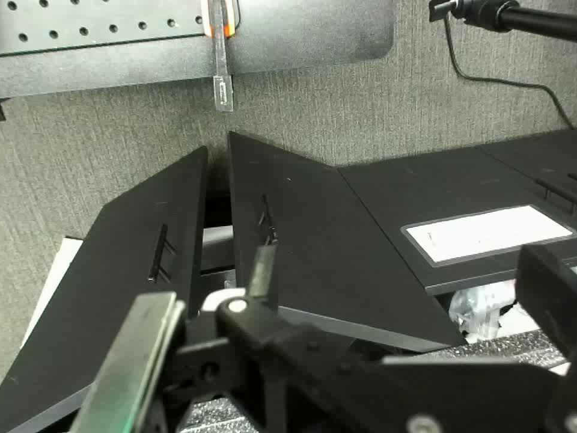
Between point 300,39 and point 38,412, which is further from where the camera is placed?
point 38,412

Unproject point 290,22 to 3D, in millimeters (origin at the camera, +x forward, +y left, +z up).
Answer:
(433, -2, 190)

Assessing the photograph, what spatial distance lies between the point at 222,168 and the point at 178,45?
2.679 feet

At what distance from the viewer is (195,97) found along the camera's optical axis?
3.814ft

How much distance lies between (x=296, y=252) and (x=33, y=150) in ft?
2.95

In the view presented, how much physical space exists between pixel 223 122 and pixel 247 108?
0.255 feet

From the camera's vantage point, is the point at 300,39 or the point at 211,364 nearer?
the point at 211,364

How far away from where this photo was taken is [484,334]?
705 mm

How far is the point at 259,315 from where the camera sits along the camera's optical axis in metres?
0.11

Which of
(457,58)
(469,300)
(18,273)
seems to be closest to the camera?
(469,300)

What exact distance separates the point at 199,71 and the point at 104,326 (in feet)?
1.16

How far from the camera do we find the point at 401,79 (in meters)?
1.17

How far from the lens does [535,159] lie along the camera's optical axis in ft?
3.42

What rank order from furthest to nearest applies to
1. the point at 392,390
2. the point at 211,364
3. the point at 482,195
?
1. the point at 482,195
2. the point at 211,364
3. the point at 392,390

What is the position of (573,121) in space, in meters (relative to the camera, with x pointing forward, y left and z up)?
(1.248, -0.846, 0.283)

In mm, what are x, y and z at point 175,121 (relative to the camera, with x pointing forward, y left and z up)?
(1182, 292, 248)

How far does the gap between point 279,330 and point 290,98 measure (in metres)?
1.12

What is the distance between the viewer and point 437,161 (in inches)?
44.51

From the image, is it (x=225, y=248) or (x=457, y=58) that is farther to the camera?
(x=457, y=58)

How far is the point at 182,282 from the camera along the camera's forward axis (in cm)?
56.6

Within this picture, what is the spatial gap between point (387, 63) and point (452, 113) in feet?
0.78

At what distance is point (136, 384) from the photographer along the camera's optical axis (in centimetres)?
8.8

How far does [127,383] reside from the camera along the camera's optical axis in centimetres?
8.8
